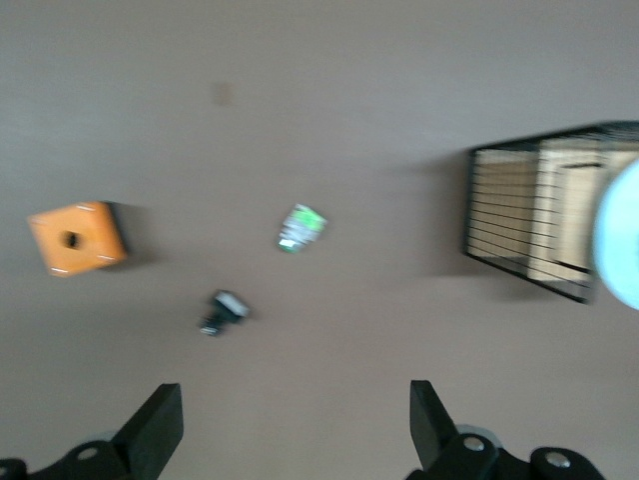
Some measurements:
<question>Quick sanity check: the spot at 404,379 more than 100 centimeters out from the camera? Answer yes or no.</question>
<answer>no</answer>
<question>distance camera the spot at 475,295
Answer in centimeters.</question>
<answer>About 59.6 centimeters.</answer>
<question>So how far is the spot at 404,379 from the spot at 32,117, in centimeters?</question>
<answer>I'd say 64.3 centimeters.</answer>
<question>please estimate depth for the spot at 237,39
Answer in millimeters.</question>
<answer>Looks like 507 millimeters.</answer>
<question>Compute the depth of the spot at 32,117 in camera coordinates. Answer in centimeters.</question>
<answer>50.0 centimeters or so.</answer>
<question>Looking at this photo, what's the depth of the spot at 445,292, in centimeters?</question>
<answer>Roughly 59.1 centimeters from the viewpoint.</answer>
